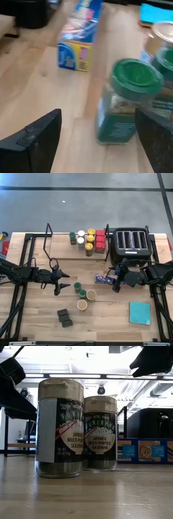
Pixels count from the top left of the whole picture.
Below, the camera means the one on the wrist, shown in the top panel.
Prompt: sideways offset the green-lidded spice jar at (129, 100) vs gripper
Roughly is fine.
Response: 3 cm to the right

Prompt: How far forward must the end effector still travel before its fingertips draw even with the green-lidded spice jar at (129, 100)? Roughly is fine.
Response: 3 cm

